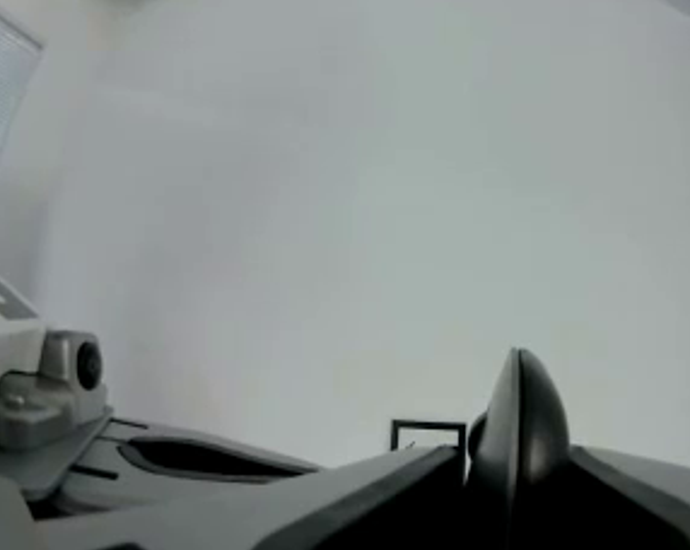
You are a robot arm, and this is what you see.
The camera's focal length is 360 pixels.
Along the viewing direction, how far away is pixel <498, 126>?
72.2 cm or so.
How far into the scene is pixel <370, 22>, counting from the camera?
Around 95.9 cm.
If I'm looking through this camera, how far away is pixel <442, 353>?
About 70.1 cm.
